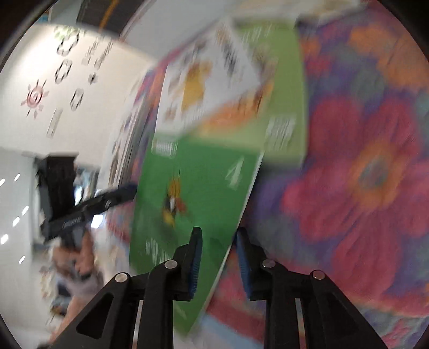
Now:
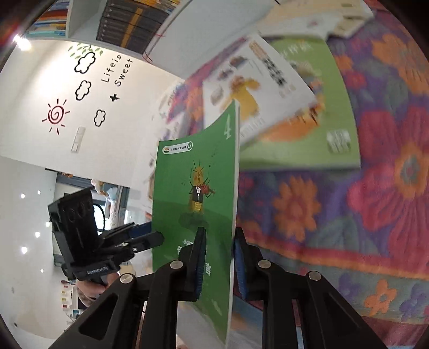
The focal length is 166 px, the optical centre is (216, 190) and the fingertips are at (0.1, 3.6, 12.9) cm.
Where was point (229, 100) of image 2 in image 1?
[183, 87]
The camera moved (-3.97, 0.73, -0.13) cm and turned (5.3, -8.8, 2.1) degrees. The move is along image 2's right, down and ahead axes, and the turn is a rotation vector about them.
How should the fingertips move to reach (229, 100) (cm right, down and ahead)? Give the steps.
Same point in image 1: (183, 87)
Lens distortion: too large to triangulate
Estimated depth ≈ 21.9 cm
Right of the camera ≈ 2.0 cm
Down from the camera ≈ -13.4 cm
From the fingertips = (right, down, depth) − fingertips = (2.0, -13.4, 21.9) − (0.1, 3.6, 12.9) = (1.9, -17.0, 9.0) cm
Between the fingers? no
